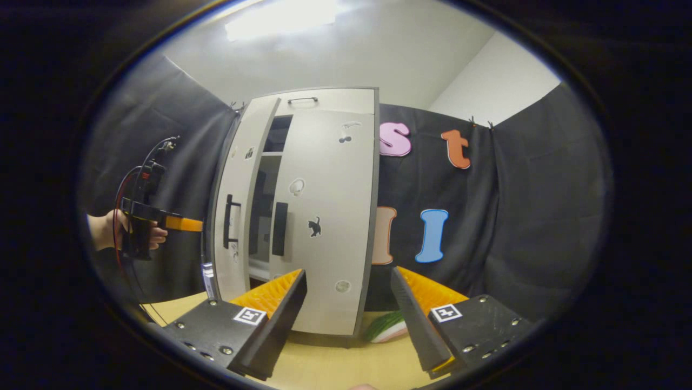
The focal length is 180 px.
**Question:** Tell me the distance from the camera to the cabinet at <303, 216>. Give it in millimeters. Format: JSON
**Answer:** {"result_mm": 448}

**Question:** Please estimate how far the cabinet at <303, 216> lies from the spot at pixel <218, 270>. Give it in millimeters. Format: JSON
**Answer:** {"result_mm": 404}

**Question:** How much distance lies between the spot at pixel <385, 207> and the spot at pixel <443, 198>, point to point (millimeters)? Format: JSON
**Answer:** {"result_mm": 321}

